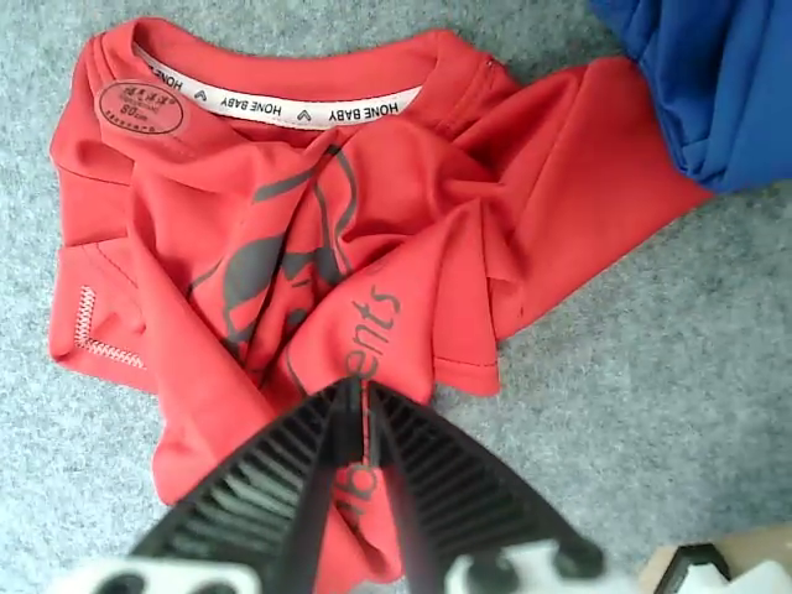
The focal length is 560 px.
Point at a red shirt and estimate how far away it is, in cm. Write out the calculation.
Position in the image: (308, 248)
Edges: (56, 294), (648, 94)
Span in the image = √((648 − 56)² + (294 − 94)²) = 625 px
True span ≈ 24.6 cm
Distance from the camera = focal length × true span / span in the image = 560 × 24.6 / 625 = 22.0 cm
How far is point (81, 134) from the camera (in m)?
0.210
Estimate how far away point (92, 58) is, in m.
0.211
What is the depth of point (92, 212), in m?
0.233
